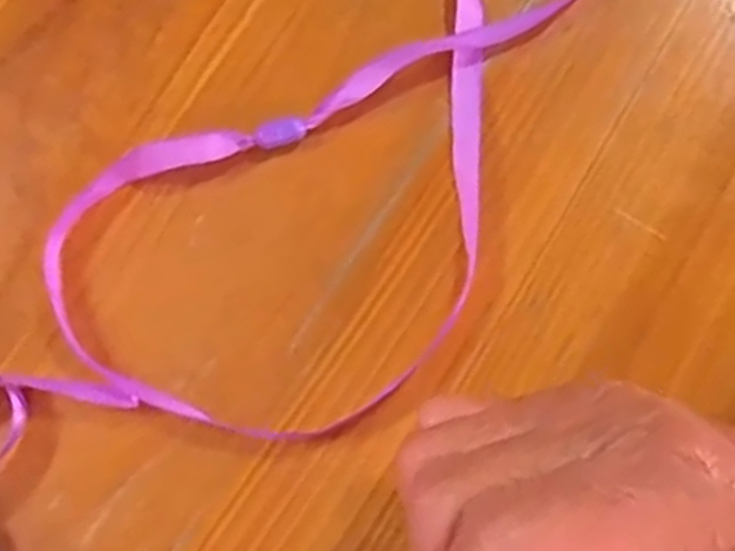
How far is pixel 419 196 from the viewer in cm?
28.8

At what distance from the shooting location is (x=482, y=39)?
0.295 metres

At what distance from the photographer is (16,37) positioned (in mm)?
308

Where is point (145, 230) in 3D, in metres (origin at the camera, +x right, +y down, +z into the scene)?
(-0.072, -0.015, 0.290)

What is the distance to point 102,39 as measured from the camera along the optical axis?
1.004 feet

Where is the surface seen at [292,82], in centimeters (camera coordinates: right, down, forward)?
(-2.6, -6.7, 29.9)

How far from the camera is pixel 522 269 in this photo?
282 mm

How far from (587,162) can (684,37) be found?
0.057 meters

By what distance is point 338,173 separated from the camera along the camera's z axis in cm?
29.1

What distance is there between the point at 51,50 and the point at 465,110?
146mm

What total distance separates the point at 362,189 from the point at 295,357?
5.9 cm

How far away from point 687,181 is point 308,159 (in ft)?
0.417

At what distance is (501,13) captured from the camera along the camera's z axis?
0.980 feet

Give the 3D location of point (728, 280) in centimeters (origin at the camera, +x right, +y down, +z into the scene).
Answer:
(11.7, 0.1, 28.0)

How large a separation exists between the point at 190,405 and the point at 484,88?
5.49 inches

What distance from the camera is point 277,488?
0.275 m

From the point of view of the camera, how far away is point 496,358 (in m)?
0.275
